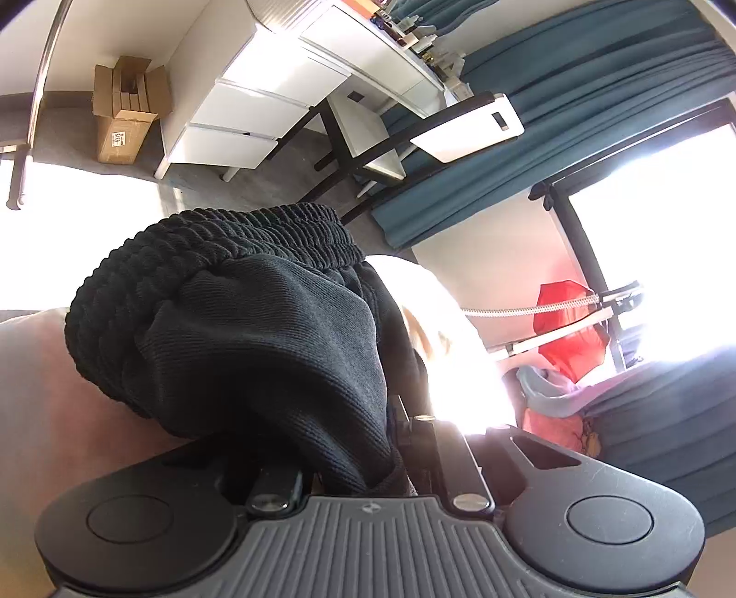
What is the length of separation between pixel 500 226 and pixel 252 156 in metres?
1.224

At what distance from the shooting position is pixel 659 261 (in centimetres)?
134.9

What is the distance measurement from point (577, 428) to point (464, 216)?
46.75 inches

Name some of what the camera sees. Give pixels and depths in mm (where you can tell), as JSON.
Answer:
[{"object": "glaring window", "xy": [667, 253]}, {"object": "open cardboard box", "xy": [123, 111], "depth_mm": 647}, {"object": "red cloth", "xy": [573, 354], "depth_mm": 1274}, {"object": "black garment", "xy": [257, 322]}]

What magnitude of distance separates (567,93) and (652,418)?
5.648 ft

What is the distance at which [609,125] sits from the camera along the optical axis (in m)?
1.160

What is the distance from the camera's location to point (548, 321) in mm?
1321

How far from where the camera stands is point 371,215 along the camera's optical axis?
1.885 m

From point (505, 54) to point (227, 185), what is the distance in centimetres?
152.7

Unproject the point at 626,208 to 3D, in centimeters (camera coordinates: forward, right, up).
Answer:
(139.2, 133.3, 60.6)

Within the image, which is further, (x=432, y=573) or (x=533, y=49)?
(x=533, y=49)

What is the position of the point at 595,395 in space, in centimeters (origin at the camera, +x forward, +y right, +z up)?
(130.8, 100.3, -32.8)

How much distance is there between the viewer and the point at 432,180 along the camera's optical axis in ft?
5.442

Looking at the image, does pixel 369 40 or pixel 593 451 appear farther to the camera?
pixel 593 451

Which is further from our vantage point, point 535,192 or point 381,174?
point 535,192

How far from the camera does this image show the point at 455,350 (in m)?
0.551

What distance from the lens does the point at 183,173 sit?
1.045 m

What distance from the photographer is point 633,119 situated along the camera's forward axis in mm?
1080
